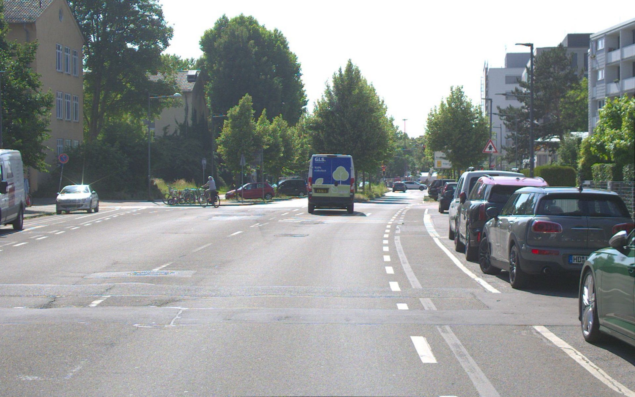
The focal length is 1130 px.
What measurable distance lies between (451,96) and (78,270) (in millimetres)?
63419

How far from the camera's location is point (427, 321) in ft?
38.5

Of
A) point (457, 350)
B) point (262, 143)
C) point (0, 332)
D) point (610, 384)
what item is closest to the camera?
point (610, 384)

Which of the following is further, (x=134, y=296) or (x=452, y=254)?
(x=452, y=254)

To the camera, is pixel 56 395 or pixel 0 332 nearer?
pixel 56 395

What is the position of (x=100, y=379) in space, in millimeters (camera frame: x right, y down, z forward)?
(-1572, 1349, 8300)

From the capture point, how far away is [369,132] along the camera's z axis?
7919 centimetres

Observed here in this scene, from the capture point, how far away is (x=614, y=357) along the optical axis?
9606 mm

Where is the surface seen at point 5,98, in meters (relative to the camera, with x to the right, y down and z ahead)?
(-14.99, -4.60, 54.78)

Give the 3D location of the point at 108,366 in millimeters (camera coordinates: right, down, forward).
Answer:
(-1627, 1342, 8917)

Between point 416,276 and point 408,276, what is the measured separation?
0.11 metres

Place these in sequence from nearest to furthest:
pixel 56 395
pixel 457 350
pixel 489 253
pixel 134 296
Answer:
1. pixel 56 395
2. pixel 457 350
3. pixel 134 296
4. pixel 489 253

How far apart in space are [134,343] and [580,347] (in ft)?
13.1

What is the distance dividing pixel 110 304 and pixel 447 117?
67.8 meters

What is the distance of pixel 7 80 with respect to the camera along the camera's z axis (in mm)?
54522

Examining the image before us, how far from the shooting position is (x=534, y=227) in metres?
15.6

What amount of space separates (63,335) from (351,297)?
14.3ft

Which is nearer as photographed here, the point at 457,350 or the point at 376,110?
the point at 457,350

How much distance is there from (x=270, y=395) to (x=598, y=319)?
409 centimetres

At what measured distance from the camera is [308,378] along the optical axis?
8440 mm

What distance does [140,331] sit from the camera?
35.7ft

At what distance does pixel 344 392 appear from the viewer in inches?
311

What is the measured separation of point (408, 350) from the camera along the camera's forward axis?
389 inches
